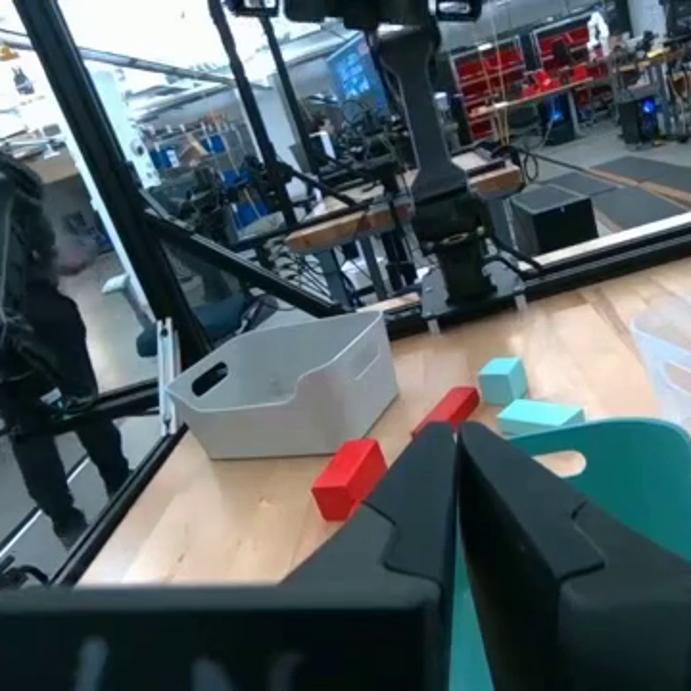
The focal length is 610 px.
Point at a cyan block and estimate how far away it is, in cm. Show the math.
Location: (501, 377)
Endpoints: (478, 381), (526, 381)
Span in the image = 526 - 478 = 48 px
True span ≈ 4.0 cm
Depth = focal length × true span / span in the image = 610 × 4.0 / 48 = 50.8 cm
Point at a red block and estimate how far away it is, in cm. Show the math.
Location: (356, 469)
Endpoints: (320, 513), (377, 442)
Span in the image = √((377 - 320)² + (513 - 442)²) = 91 px
True span ≈ 6.5 cm
Depth = focal length × true span / span in the image = 610 × 6.5 / 91 = 43.6 cm
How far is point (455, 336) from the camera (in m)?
0.694
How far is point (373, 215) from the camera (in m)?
1.901
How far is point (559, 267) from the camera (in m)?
0.751
